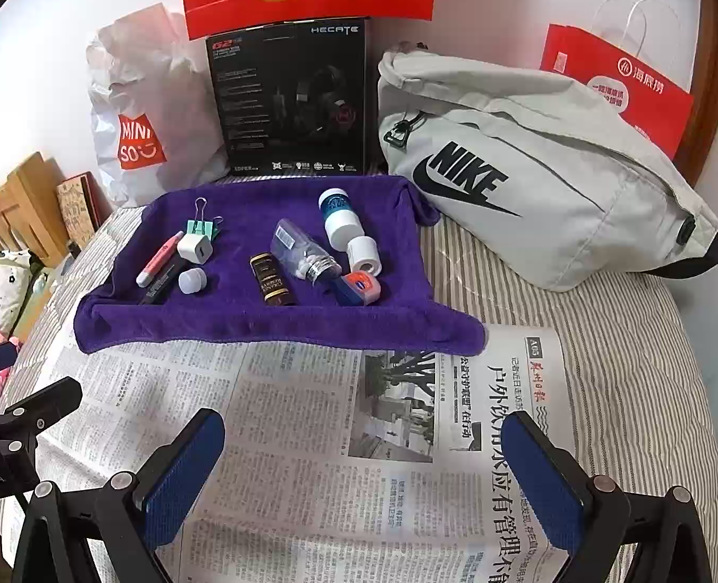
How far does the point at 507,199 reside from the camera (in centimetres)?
28.4

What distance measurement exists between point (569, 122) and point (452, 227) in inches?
7.49

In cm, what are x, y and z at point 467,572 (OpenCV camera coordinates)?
(6.9, 17.5, 13.8)

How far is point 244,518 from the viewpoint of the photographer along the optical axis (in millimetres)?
168

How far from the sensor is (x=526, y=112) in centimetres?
26.7

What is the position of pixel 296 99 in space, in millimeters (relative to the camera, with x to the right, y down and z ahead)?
(-82, -255, 369)

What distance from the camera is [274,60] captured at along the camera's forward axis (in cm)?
32.7

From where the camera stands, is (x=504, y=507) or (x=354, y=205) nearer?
(x=504, y=507)

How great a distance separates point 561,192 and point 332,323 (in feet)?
0.757

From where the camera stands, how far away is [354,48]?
31.0cm

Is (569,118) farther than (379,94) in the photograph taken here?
No

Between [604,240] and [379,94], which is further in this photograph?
[379,94]

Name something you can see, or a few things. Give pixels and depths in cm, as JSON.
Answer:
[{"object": "purple towel", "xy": [272, 324], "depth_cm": 25.3}]

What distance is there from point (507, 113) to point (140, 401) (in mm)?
452

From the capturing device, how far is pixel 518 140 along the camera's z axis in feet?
0.878

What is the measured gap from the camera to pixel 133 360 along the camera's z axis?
25.6 cm

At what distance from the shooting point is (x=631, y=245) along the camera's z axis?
215 mm

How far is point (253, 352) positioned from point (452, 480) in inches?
7.45
